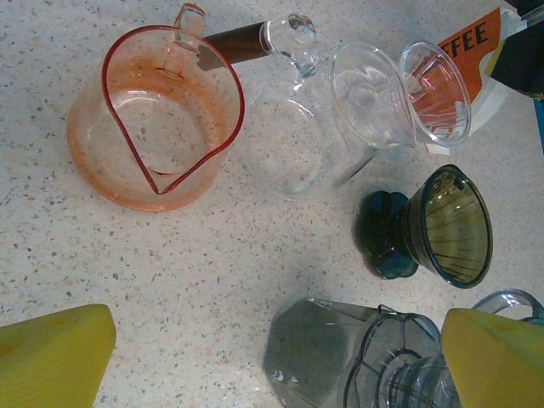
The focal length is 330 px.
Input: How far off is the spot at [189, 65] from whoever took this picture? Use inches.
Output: 8.9
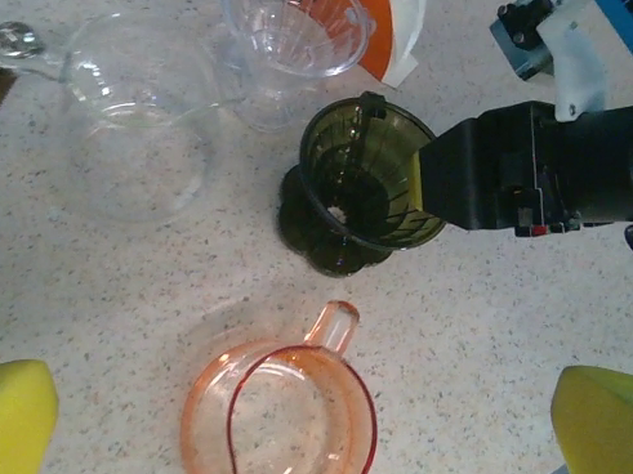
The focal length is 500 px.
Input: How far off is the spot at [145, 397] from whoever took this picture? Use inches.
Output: 11.9
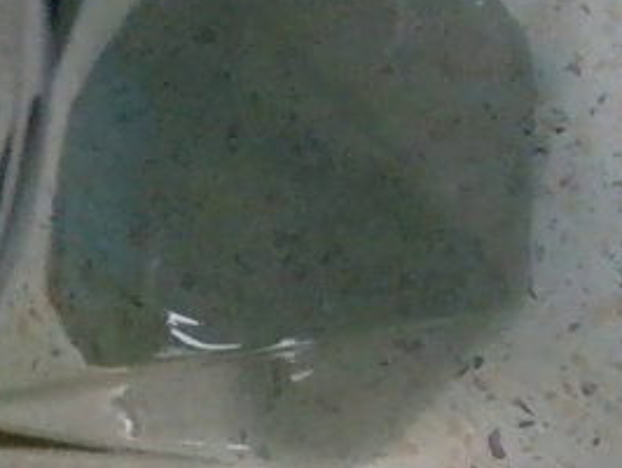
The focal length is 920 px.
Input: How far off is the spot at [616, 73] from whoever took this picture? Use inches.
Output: 5.1
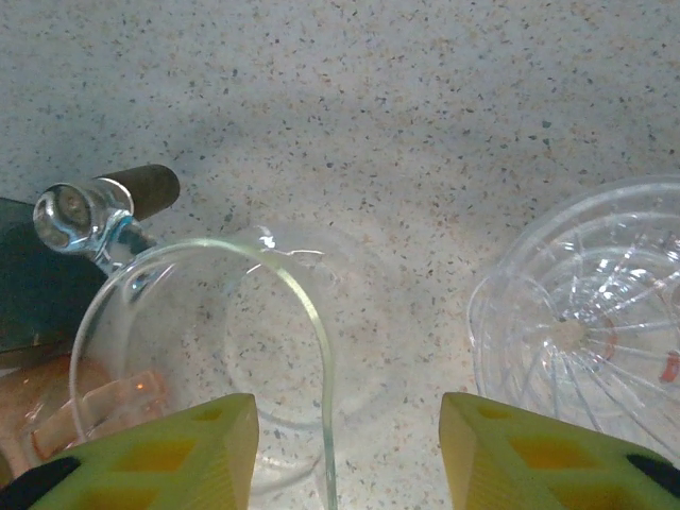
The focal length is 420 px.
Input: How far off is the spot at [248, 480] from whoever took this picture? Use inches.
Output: 3.4
